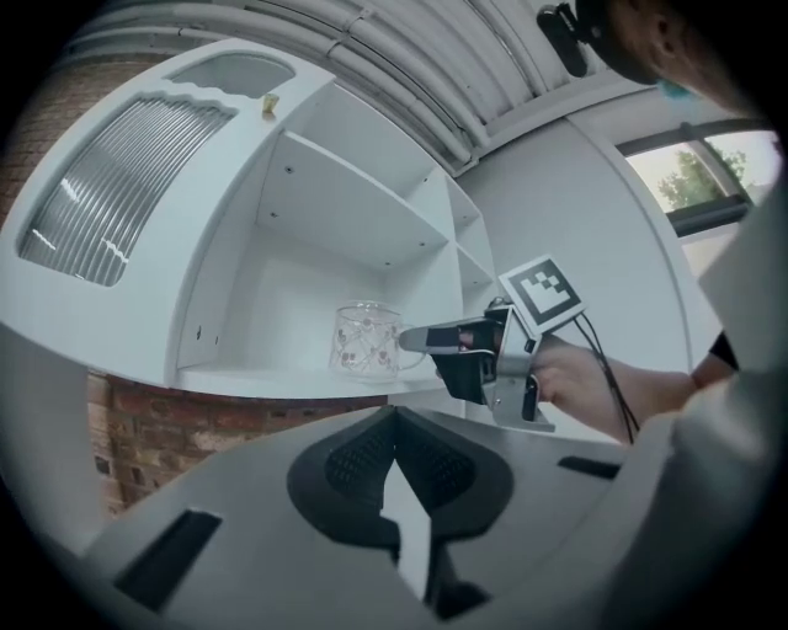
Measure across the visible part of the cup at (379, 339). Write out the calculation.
Real span ≈ 8.5 cm
Endpoints: (375, 379), (384, 304)
Apparent span = √((384 − 375)² + (379 − 304)²) = 76 px
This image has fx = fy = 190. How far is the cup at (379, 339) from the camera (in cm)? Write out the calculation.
Depth = focal length × real span / apparent span = 190 × 8.5 / 76 = 21.2 cm
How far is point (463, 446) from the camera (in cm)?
6.2
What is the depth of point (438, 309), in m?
0.407
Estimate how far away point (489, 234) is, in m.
0.992
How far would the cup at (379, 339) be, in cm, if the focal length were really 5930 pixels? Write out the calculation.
Depth = focal length × real span / apparent span = 5930 × 8.5 / 76 = 663.2 cm
